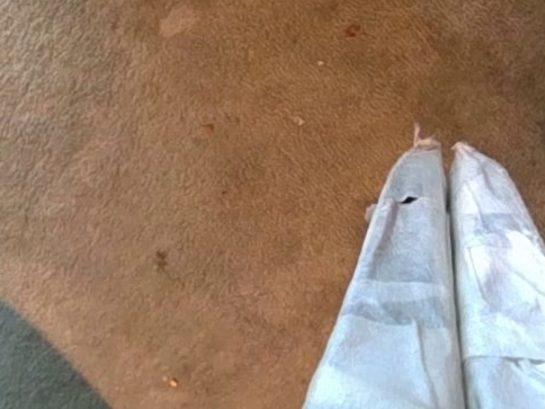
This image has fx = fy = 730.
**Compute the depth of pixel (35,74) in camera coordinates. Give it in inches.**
21.7 in.

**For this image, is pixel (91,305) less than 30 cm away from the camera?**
Nope.

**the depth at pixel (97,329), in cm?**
57.5 cm.

